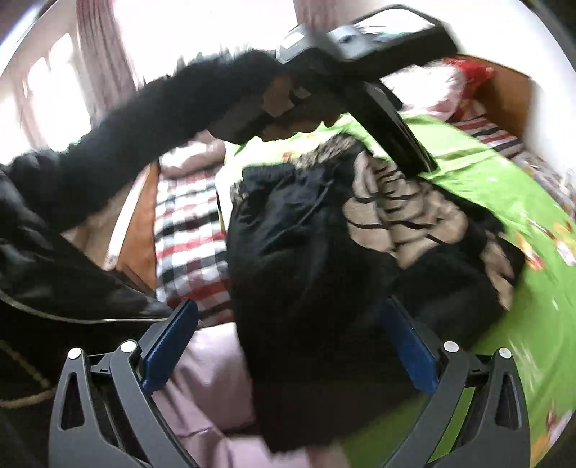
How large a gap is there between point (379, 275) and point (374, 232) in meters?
0.042

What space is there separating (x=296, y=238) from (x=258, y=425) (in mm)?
167

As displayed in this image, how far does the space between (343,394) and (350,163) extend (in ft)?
0.786

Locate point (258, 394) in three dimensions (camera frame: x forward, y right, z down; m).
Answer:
(0.138, -0.024, 0.120)

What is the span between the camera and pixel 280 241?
0.679ft

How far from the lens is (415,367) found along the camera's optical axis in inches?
2.69

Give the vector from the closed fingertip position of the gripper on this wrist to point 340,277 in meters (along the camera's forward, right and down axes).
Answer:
(0.050, 0.040, -0.004)

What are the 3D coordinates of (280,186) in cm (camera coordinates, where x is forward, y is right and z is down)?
(26.5, -1.1, -6.2)

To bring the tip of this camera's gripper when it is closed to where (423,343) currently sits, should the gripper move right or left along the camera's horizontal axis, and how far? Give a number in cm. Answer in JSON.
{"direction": "right", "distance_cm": 5.1}

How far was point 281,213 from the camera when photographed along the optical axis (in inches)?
9.08

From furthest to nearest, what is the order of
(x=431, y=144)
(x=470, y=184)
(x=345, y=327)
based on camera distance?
1. (x=431, y=144)
2. (x=470, y=184)
3. (x=345, y=327)

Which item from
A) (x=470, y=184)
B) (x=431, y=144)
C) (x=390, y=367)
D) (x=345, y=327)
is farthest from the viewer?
(x=431, y=144)

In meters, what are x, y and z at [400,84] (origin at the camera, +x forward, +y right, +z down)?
(0.985, 0.664, -0.929)

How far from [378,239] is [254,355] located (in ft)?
0.484

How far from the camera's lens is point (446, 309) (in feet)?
0.488

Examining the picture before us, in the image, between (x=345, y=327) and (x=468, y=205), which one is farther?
(x=468, y=205)

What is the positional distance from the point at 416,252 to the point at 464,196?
158mm

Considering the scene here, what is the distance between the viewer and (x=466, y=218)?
0.647 feet

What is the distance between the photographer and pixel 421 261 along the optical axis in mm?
188

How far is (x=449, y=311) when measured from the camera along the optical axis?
0.481 ft

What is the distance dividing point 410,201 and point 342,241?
0.376 ft

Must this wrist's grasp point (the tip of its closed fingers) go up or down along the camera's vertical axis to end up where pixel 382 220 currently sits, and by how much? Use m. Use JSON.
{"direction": "up", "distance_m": 0.054}

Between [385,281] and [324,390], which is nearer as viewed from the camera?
[324,390]

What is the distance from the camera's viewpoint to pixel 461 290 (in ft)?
0.508

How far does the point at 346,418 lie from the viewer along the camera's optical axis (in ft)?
0.368

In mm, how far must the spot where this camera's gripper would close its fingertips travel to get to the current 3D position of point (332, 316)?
54
